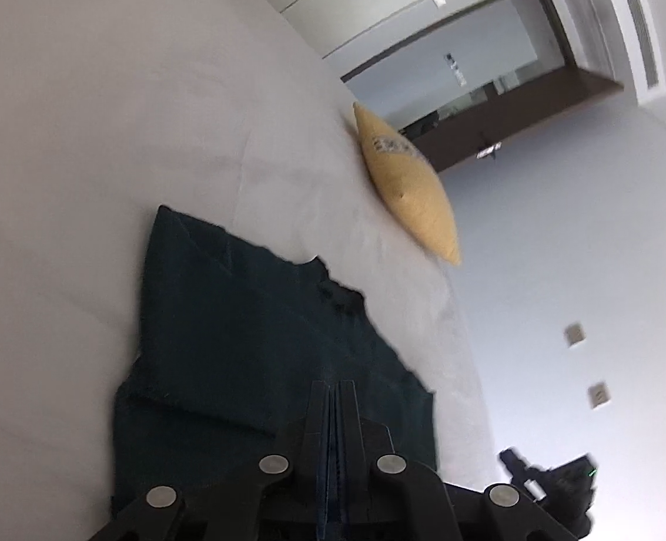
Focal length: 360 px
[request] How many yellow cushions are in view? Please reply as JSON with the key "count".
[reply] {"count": 1}
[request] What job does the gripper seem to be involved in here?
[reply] Folding a garment
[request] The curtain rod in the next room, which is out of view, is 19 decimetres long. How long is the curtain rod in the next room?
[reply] The curtain rod in the next room is 19 decimetres long.
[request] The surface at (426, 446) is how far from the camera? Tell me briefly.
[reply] The camera is 51.3 cm from the surface at (426, 446).
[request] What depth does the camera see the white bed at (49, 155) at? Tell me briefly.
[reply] 21.3 cm, roughly.
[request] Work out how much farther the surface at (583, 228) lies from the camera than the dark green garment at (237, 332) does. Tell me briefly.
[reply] Roughly 157.4 cm farther from the camera.
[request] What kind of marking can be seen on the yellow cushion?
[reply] A dark printed patch
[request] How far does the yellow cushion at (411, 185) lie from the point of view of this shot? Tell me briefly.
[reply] 91.2 cm.
